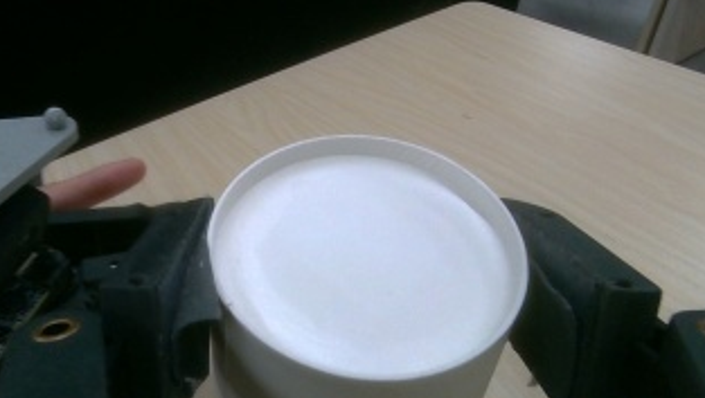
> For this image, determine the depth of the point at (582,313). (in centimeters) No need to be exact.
Its depth is about 8 cm.
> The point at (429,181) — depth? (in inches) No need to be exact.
It's about 4 in away.
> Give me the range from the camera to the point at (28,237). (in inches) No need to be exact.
Roughly 6 in.
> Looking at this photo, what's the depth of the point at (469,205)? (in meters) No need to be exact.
That's 0.09 m.
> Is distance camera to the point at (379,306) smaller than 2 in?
no
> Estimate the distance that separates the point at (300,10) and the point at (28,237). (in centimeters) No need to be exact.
It's about 94 cm.
